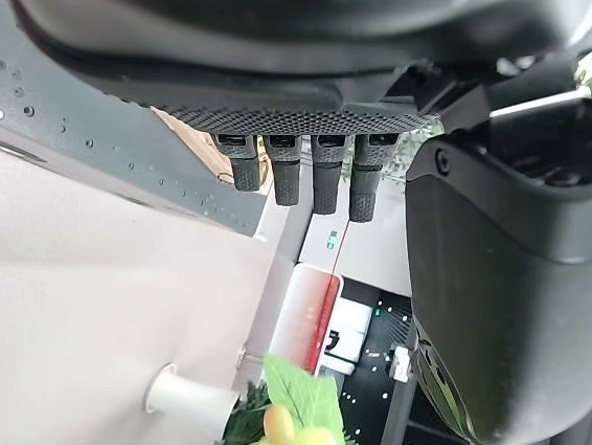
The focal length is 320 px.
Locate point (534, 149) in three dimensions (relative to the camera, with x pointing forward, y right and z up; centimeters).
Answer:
(6.4, 4.8, 1.5)

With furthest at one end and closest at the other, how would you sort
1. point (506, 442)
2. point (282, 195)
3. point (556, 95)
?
point (282, 195)
point (506, 442)
point (556, 95)

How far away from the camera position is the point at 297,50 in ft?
0.17

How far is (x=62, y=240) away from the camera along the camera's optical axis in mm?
909

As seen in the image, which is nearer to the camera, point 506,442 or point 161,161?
point 506,442

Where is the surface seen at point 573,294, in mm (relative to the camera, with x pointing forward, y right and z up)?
(61, 54, -14)

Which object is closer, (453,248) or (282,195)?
(453,248)

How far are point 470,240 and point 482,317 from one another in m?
0.02

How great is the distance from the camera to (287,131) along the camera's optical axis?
0.306ft

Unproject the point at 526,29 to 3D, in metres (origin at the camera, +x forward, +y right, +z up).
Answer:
(0.050, 0.036, 0.030)

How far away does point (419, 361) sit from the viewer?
0.12 meters

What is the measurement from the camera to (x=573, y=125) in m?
0.06

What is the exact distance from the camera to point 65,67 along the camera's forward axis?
0.07 meters

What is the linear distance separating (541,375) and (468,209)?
42 millimetres

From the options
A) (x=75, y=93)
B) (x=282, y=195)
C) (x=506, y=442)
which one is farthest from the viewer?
(x=75, y=93)

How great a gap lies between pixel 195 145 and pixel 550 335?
26.38 inches

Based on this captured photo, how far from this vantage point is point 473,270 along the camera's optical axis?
0.07m

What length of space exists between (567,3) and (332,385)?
0.701 ft

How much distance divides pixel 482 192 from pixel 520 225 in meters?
0.01

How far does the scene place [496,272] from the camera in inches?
2.70

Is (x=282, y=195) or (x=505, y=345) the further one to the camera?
(x=282, y=195)

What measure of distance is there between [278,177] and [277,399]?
0.464 ft

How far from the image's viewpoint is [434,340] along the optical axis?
10.0cm
